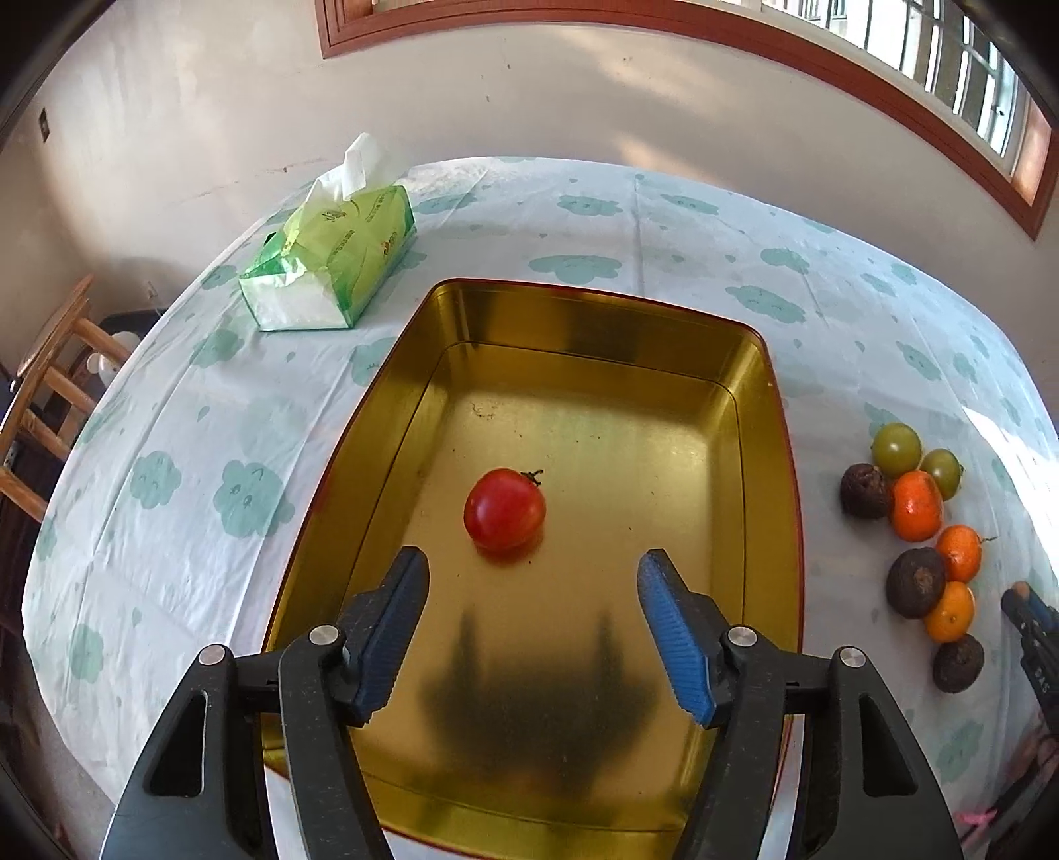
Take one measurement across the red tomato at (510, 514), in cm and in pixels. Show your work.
True span: about 3.3 cm
Opposite edges: (463, 510), (544, 518)
Span in pixels = sqrt((544 - 463)^2 + (518 - 510)^2) = 81 px
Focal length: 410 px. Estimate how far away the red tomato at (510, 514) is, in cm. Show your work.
Depth = focal length * true span / span in pixels = 410 * 3.3 / 81 = 16.7 cm
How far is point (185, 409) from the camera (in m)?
0.223
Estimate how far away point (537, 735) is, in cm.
13.2
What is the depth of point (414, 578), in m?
0.102
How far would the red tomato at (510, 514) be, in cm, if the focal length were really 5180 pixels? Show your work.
Depth = focal length * true span / span in pixels = 5180 * 3.3 / 81 = 211.0 cm
